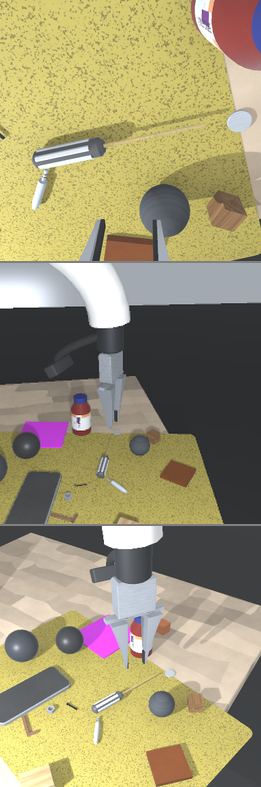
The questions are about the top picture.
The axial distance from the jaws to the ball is forty-two millimetres.
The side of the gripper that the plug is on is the left.
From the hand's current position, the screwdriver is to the left.
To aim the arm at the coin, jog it eighty-three millimetres right and twenty-eight millimetres up.
